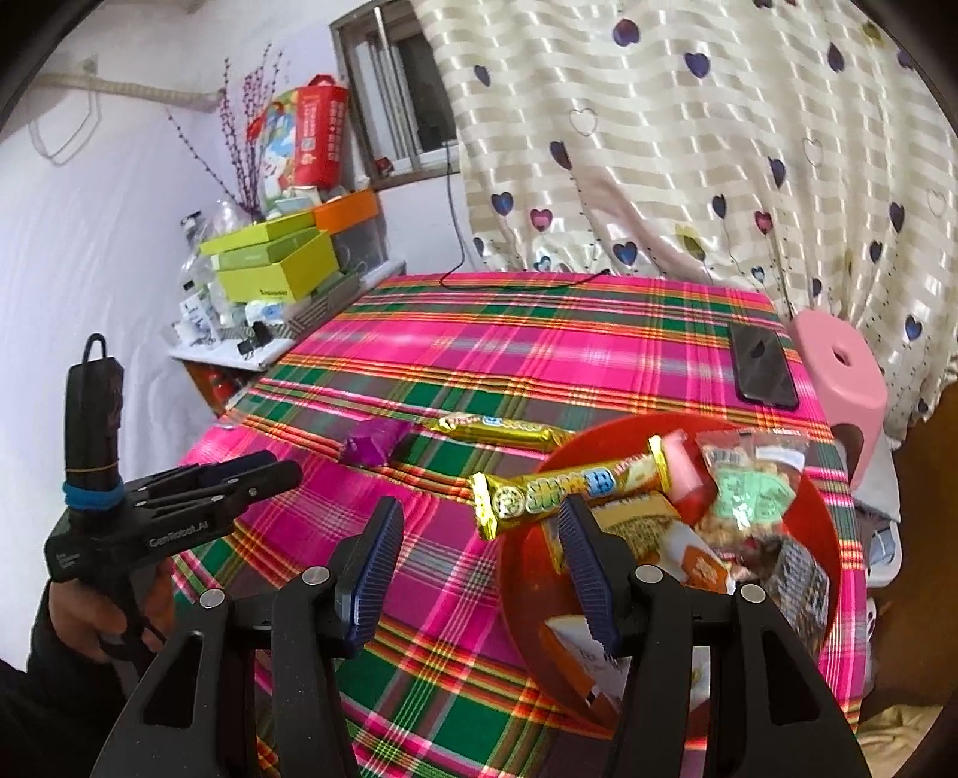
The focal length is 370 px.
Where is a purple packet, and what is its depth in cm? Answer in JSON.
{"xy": [370, 441], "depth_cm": 32.0}
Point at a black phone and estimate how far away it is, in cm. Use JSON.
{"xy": [760, 365], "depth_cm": 32.4}
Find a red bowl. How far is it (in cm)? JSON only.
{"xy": [533, 592], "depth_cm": 20.6}
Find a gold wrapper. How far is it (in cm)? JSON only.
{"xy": [507, 503], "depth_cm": 19.1}
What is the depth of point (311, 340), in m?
0.59
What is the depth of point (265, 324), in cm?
64.1
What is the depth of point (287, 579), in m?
0.25
